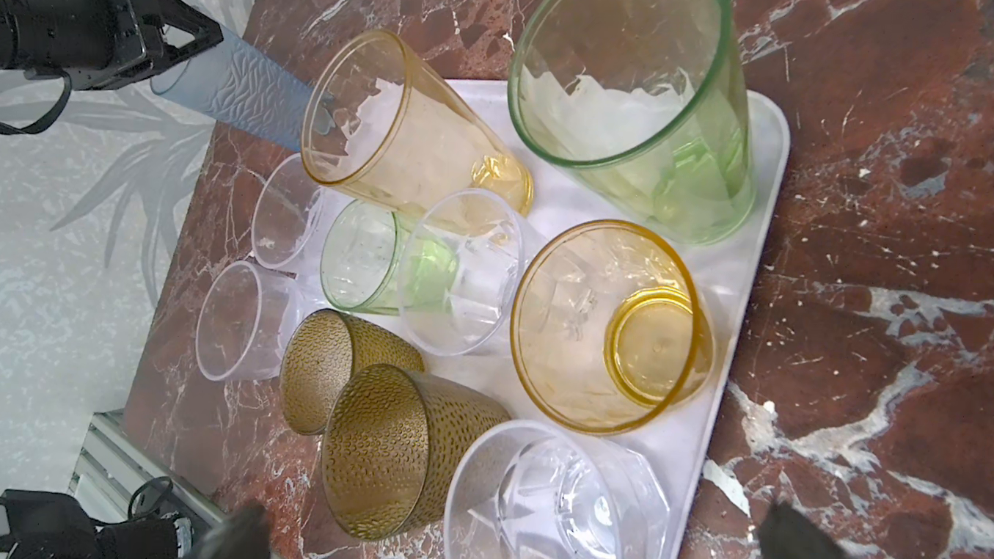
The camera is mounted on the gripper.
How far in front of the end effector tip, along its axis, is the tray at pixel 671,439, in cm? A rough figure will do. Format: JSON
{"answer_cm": 13}
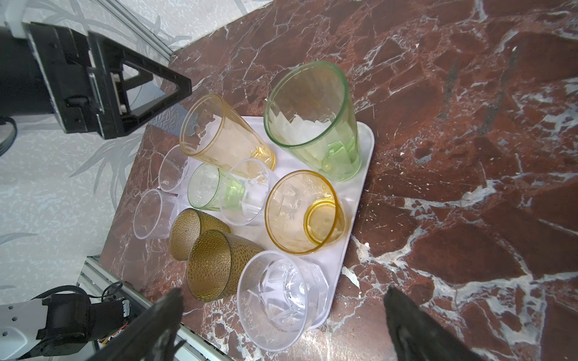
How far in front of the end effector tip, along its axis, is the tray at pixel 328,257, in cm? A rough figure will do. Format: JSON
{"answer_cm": 14}
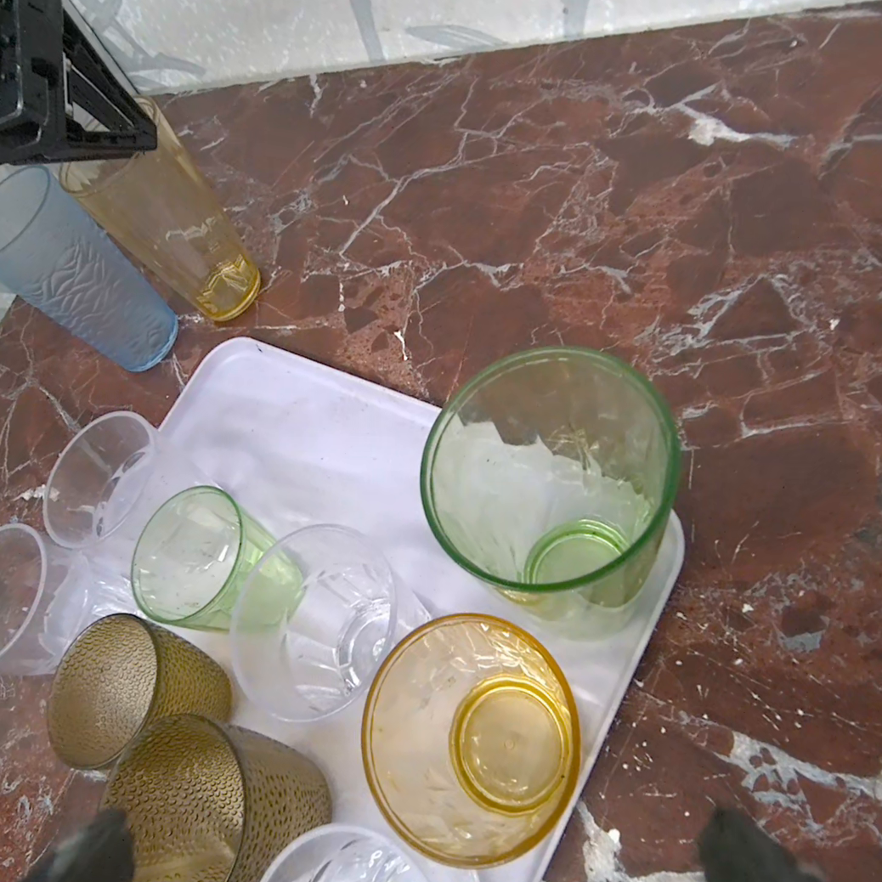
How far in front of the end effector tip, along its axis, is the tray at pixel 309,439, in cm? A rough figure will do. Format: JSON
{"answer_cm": 33}
